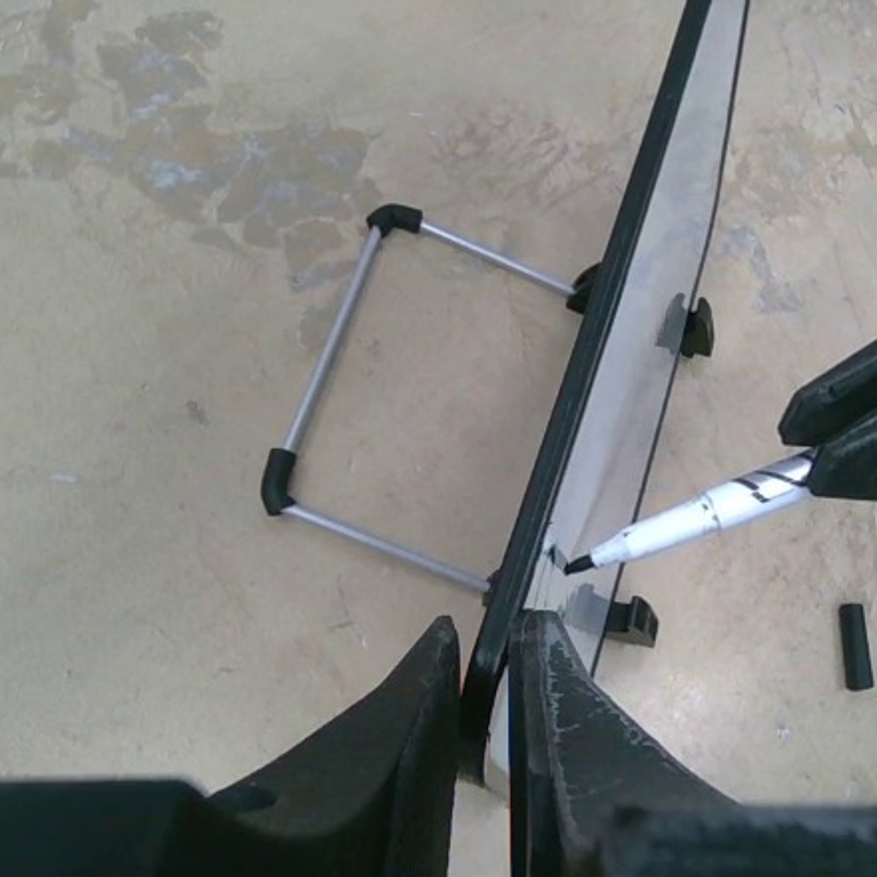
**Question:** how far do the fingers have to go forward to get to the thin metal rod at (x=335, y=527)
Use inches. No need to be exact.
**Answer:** 5 in from the fingertips.

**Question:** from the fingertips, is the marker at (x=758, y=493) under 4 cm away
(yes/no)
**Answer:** no

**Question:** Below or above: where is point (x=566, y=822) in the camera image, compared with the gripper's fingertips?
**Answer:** In the camera image, point (x=566, y=822) is below the gripper's fingertips.

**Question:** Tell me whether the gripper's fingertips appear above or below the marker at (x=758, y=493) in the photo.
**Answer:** The gripper's fingertips appear below the marker at (x=758, y=493) in the photo.

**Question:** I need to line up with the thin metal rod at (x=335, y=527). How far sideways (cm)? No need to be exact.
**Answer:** 7 cm left or so.

